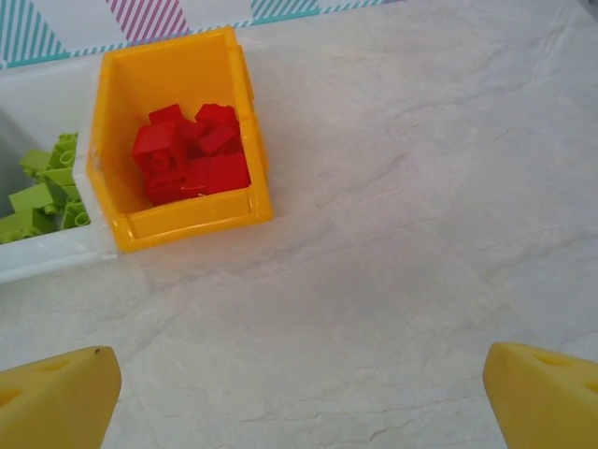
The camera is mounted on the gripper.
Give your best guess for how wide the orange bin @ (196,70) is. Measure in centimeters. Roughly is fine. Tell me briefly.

I'd estimate 12cm.

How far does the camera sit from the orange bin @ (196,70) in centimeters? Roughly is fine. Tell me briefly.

34cm or so.

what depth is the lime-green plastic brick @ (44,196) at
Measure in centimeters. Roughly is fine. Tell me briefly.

31cm.

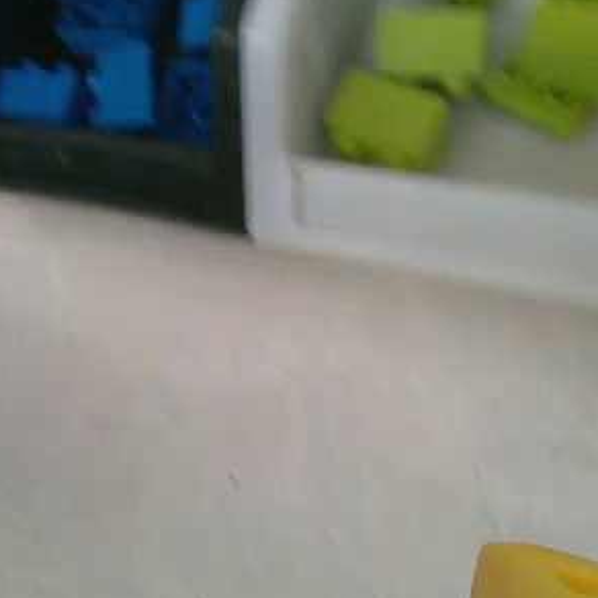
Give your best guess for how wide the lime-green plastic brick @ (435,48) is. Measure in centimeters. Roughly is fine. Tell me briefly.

I'd estimate 2cm.

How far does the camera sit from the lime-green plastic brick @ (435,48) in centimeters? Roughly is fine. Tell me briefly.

24cm or so.

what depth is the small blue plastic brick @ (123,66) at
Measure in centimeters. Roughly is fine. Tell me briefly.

28cm.

